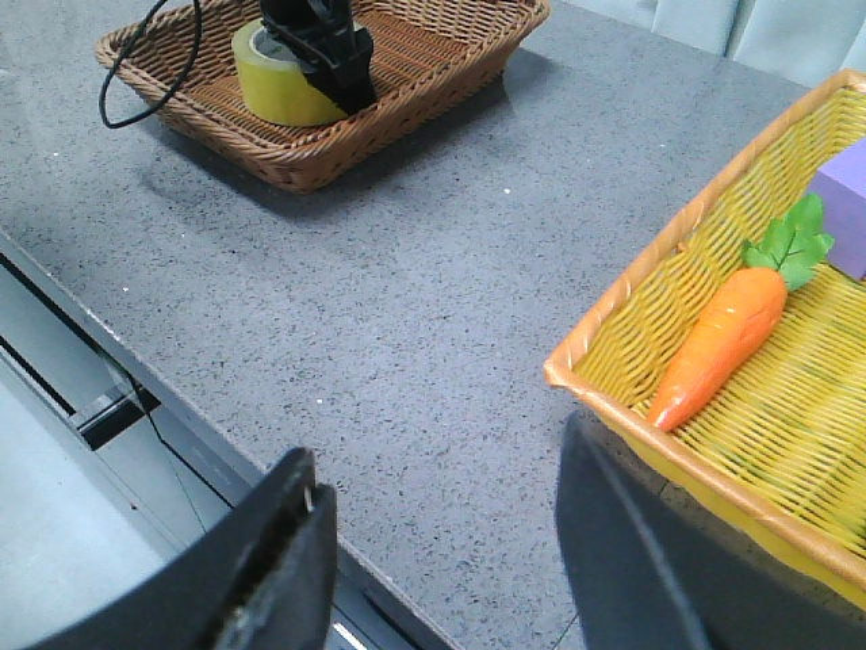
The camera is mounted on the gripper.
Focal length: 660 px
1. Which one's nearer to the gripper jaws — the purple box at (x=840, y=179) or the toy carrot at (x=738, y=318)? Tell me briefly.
It's the toy carrot.
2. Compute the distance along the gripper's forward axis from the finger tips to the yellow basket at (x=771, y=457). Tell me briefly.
The yellow basket at (x=771, y=457) is 21.4 centimeters ahead.
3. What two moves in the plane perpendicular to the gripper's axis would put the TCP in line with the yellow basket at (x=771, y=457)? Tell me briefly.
You'd move 18.0 centimeters right and 13.0 centimeters down.
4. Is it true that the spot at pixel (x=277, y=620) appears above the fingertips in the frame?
No.
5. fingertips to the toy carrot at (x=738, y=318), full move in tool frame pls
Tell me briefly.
You'd move 17.3 centimeters right, 6.9 centimeters down and 26.2 centimeters forward.
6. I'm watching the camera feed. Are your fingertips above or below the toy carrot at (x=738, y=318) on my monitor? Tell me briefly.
The fingertips appear below the toy carrot at (x=738, y=318) in the picture.
